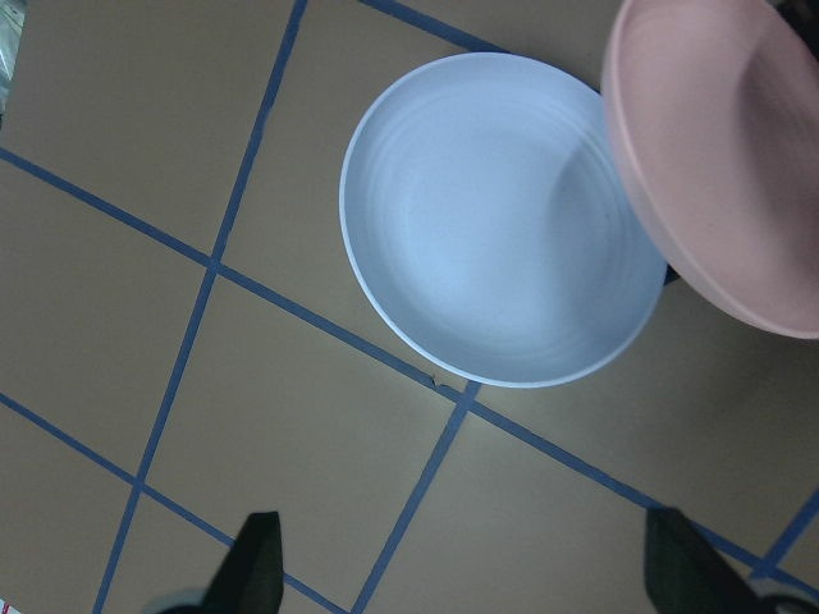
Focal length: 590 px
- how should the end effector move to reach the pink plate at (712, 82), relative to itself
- right by 14.5 cm, then up by 15.9 cm, then forward by 17.4 cm
